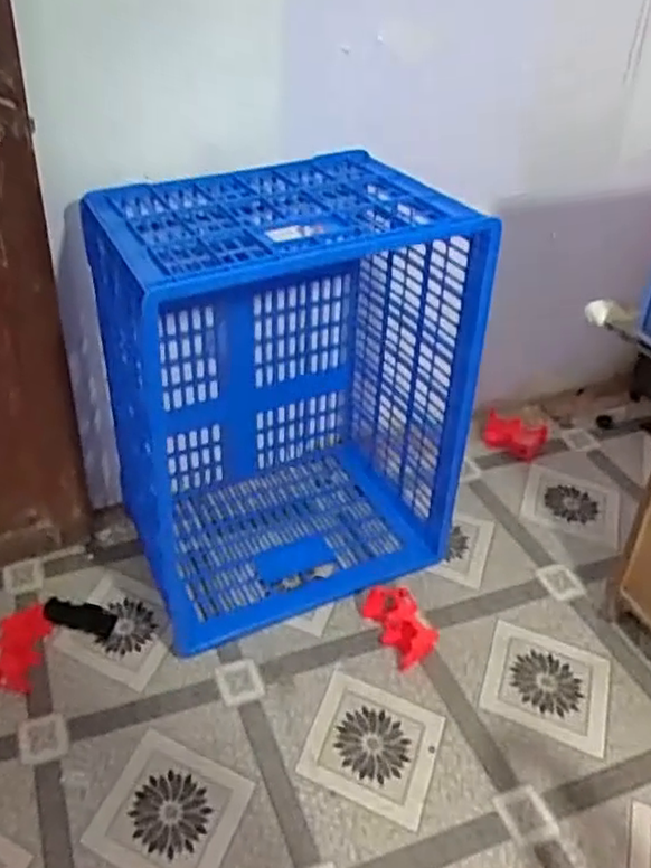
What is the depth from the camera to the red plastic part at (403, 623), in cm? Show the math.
Edge pixels: (373, 587), (424, 659)
Physical size across the view: about 17.6 cm
Size in the image = sqrt((424 - 373)^2 + (659 - 587)^2) = 88 px
Focal length: about 780 px
Depth = focal length * physical size / size in the image = 780 * 17.6 / 88 = 156.0 cm
